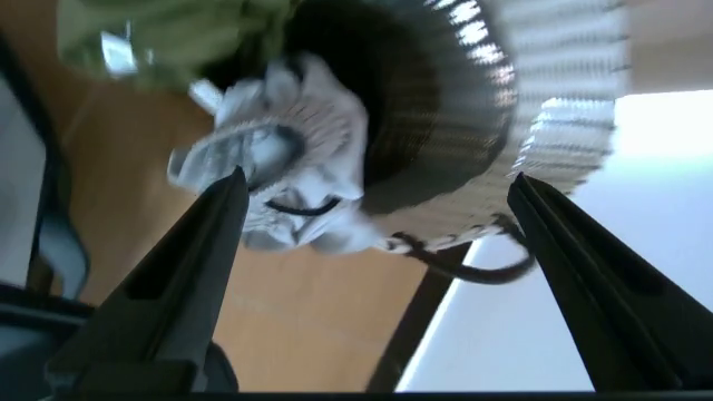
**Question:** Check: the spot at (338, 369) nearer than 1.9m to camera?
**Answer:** yes

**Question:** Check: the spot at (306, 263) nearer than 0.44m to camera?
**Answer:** no

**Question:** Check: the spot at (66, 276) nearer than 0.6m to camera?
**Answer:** yes

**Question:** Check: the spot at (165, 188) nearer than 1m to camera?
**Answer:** yes

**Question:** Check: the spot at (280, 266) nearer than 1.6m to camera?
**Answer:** yes

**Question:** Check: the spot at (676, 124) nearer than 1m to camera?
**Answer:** yes

